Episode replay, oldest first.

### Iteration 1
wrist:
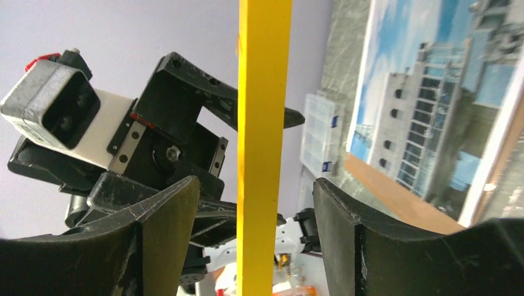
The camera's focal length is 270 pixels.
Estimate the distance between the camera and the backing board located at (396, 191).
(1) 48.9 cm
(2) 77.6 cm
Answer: 1

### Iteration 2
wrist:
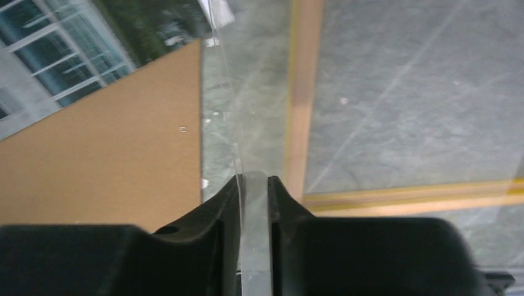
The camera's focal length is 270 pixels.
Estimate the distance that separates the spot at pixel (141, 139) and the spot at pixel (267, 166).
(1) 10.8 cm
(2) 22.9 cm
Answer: 1
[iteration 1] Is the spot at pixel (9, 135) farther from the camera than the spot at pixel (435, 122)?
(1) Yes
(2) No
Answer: 1
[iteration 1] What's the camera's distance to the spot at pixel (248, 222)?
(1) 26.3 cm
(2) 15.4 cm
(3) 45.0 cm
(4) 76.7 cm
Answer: 2
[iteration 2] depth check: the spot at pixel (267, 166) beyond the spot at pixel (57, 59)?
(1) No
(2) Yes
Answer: 2
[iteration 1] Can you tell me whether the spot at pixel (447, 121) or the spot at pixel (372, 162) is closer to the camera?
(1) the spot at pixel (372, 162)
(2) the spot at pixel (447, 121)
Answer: 2
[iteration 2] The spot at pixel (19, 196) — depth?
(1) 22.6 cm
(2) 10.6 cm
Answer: 1
